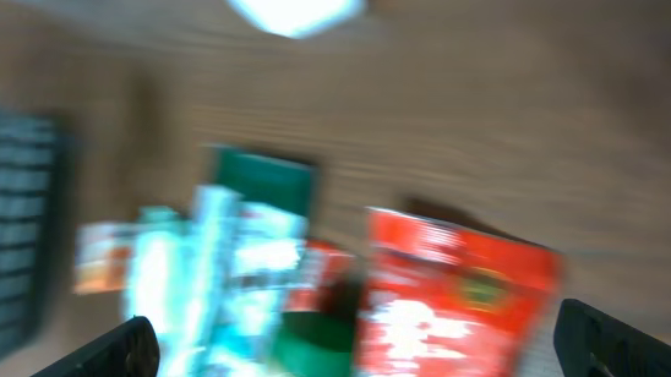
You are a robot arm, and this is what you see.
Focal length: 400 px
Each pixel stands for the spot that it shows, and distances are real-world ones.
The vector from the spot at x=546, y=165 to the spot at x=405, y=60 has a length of 12.8 cm.
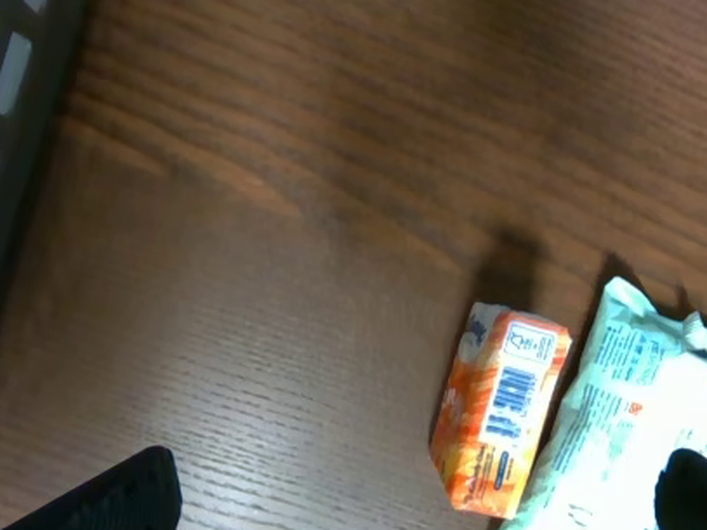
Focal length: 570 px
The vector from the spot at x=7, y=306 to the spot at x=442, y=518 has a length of 20.9 cm.
